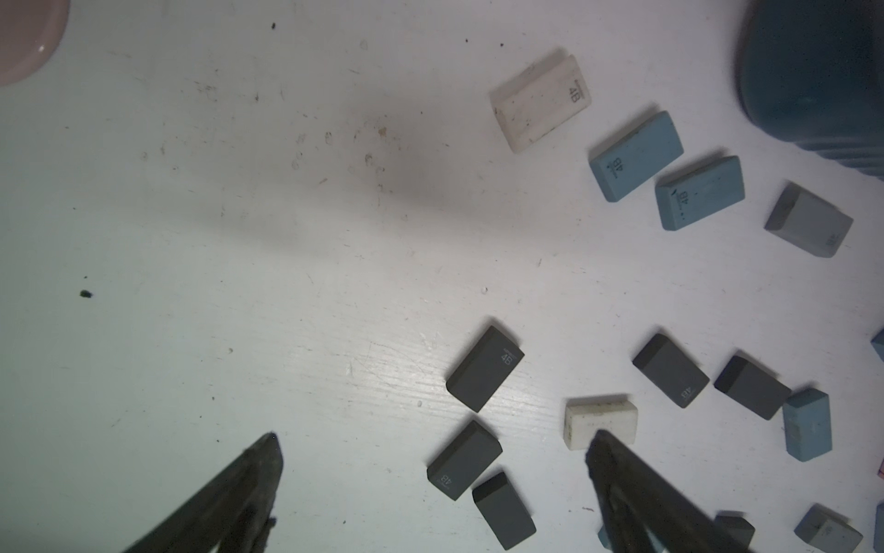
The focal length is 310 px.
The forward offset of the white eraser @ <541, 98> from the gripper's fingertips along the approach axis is 11 centimeters.
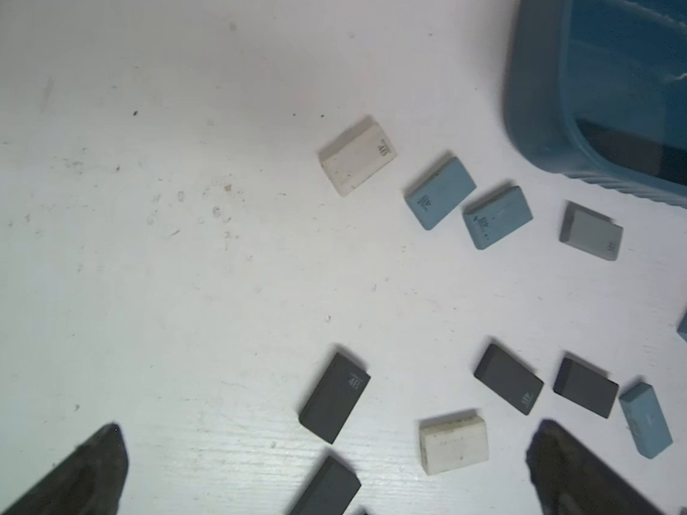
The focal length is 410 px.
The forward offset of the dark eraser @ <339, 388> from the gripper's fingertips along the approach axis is 11 centimeters.
